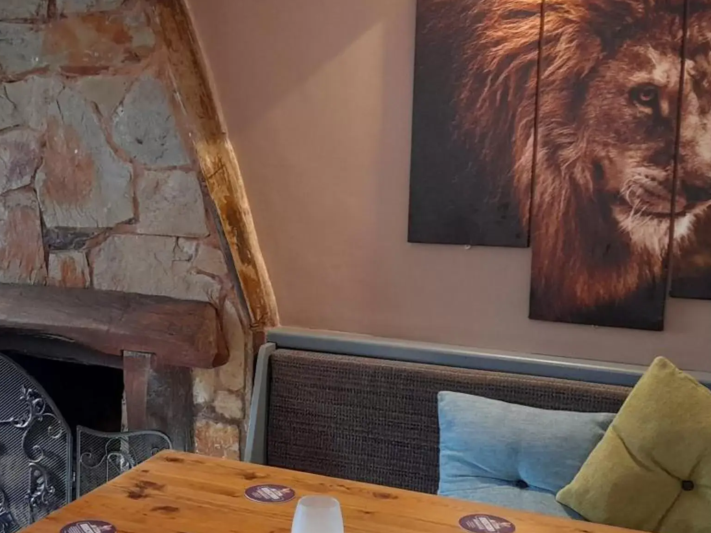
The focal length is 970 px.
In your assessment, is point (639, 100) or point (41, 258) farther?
point (41, 258)

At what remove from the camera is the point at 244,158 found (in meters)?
3.03

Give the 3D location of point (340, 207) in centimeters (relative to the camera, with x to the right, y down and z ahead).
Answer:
(-5, -18, 295)

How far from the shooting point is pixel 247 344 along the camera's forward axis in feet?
9.54

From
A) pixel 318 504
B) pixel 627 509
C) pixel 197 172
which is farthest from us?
pixel 197 172

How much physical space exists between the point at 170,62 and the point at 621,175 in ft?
4.33

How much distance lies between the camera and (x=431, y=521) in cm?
183

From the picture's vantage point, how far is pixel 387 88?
2867 mm

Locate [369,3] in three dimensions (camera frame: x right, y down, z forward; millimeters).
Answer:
(38, -765, 2852)

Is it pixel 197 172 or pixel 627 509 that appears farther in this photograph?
pixel 197 172

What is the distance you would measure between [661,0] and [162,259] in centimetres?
155

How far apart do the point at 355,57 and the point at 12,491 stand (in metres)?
1.73

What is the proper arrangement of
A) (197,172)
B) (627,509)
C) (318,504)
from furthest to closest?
(197,172), (627,509), (318,504)

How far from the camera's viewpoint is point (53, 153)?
306 cm

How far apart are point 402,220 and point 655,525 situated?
1.05 metres

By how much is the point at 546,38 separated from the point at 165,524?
167 cm

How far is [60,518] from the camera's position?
173 centimetres

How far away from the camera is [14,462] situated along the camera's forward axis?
2990 mm

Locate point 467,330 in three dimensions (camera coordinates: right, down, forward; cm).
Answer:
(31, 18, 287)

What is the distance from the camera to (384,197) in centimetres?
290

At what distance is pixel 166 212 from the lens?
2.93 meters

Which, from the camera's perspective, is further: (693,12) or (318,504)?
(693,12)

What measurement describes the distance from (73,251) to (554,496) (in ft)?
5.36
